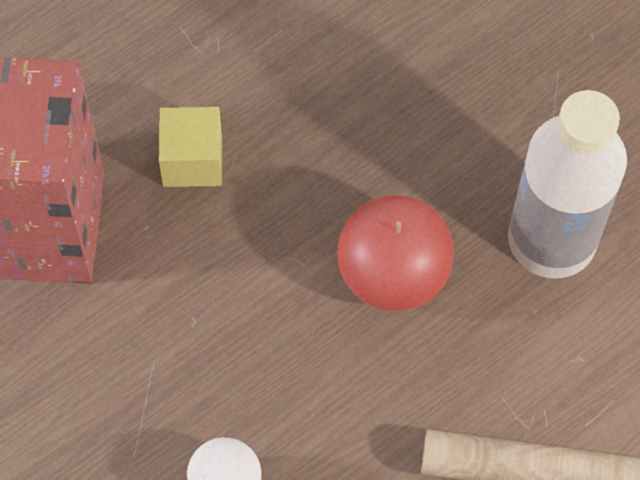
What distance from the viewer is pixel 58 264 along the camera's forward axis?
1.020 meters

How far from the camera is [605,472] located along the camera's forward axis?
0.975 m

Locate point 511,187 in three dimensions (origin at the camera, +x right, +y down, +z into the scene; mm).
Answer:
(113, -31, 1071)

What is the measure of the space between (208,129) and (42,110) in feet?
0.448

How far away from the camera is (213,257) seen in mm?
1052

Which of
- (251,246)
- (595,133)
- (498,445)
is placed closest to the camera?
(595,133)

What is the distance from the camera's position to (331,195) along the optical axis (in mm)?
1068

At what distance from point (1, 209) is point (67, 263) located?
0.074 m

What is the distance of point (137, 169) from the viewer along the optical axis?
1.074 meters

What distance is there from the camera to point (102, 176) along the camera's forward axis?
41.89 inches

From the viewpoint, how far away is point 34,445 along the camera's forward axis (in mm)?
1005

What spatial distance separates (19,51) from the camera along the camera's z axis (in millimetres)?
1106

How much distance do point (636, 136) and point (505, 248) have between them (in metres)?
0.110

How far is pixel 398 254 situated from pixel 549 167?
0.326 ft

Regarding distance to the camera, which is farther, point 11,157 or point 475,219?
point 475,219

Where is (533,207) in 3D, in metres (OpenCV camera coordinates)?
(0.116, -0.018, 0.983)
